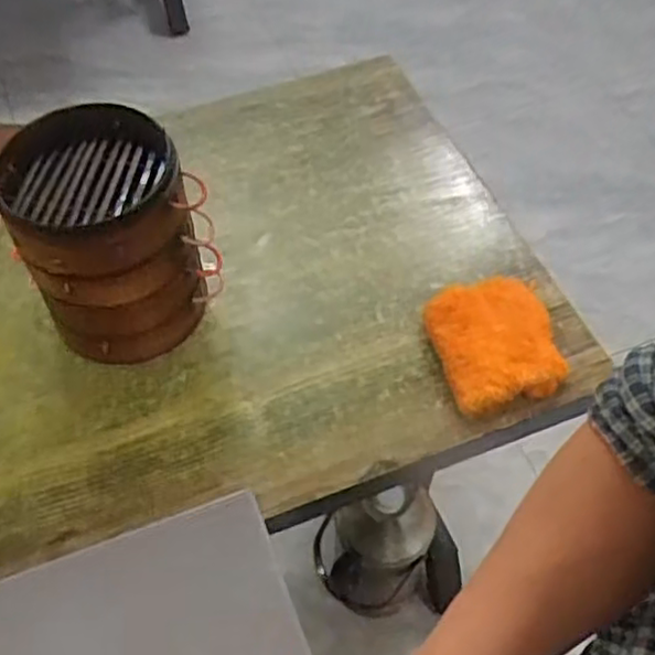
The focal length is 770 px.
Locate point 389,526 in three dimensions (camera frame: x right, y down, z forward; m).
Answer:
(0.091, 0.290, 1.112)

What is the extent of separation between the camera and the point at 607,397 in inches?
17.11

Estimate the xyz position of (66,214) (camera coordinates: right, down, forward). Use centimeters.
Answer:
(-24.6, -10.7, 72.6)

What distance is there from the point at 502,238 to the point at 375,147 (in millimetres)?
245

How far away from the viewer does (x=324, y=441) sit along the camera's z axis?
2.523 feet

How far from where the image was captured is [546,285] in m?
0.909

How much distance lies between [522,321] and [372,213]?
9.84 inches

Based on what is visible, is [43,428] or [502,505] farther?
[502,505]

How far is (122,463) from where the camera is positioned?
2.493ft

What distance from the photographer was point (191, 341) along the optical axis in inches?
33.42

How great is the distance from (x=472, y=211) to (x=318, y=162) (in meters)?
0.222

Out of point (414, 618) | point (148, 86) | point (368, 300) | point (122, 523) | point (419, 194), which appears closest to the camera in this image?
point (122, 523)

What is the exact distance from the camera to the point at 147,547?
0.626 meters

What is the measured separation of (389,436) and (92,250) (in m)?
0.340

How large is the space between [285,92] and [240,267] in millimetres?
303

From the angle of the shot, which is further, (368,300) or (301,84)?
(301,84)

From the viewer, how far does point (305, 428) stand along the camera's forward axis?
780 mm

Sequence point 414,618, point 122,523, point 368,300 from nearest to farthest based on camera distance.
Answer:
1. point 122,523
2. point 368,300
3. point 414,618

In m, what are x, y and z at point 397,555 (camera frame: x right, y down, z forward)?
(0.105, 0.340, 1.140)

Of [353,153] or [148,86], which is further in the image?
[148,86]

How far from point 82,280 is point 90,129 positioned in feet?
0.536

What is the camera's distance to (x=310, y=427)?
782mm

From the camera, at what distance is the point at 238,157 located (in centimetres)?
104.2
